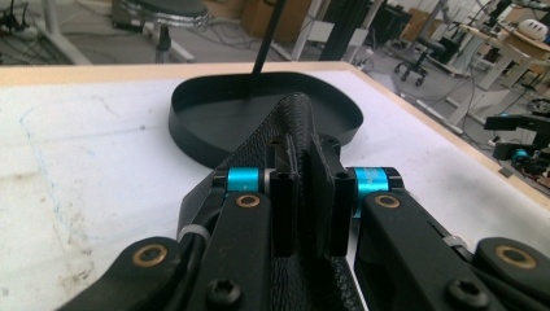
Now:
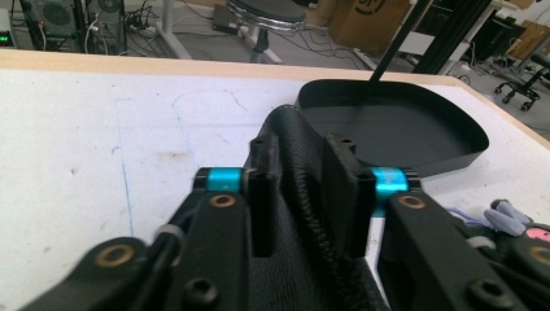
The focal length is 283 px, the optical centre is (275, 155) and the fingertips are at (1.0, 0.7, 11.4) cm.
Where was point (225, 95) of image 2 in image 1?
[93, 102]
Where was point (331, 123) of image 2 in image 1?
[216, 119]
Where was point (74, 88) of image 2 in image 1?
out of view
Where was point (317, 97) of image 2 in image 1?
[198, 95]
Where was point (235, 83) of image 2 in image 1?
[107, 88]
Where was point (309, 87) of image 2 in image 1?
[186, 86]
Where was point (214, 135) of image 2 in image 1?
[76, 148]
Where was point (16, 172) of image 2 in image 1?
out of view
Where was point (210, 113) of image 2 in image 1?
[73, 124]
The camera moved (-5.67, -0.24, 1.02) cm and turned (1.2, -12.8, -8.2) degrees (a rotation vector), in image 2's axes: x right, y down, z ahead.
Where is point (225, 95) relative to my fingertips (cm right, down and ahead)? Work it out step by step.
In image 1: (93, 102)
Lens distortion: small
Without the rotation = (93, 102) rotated by (-1.2, 12.8, 8.2) degrees = (180, 95)
Disparity in x = 180 - 225 = -45 px
Pixels from centre = 180 - 275 = -95 px
Depth = (focal length * move right - pixels from centre * move ahead) / disparity = (283 * (-5.67) - (-95) * 1.02) / (-45) = (-1604.61 - (-96.9)) / (-45) = -1507.71 / (-45) = 33.5 cm
Right of the camera = (x - centre x) * depth / focal length = (225 - 275) * 33.5 / 283 = -5.9 cm
Down from the camera = (y - centre y) * depth / focal length = (95 - 155) * 33.5 / 283 = -7.1 cm
Offset = (right, down, depth) - fingertips = (-5.9, -7.1, 33.5) - (1.0, 0.7, 11.4) = (-6.9, -7.8, 22.1) cm
Is that point where the fingertips would close? no
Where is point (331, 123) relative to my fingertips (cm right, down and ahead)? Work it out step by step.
In image 1: (216, 119)
Lens distortion: small
Without the rotation = (216, 119) rotated by (-1.2, 12.8, 8.2) degrees = (285, 122)
Disparity in x = 285 - 331 = -46 px
Pixels from centre = 285 - 275 = 10 px
Depth = (focal length * move right - pixels from centre * move ahead) / disparity = (283 * (-5.67) - 10 * 1.02) / (-46) = (-1604.61 - 10.2) / (-46) = -1614.81 / (-46) = 35.1 cm
Right of the camera = (x - centre x) * depth / focal length = (331 - 275) * 35.1 / 283 = 6.9 cm
Down from the camera = (y - centre y) * depth / focal length = (123 - 155) * 35.1 / 283 = -4.0 cm
Offset = (right, down, depth) - fingertips = (6.9, -4.0, 35.1) - (1.0, 0.7, 11.4) = (5.9, -4.7, 23.7) cm
Is that point where the fingertips would close? no
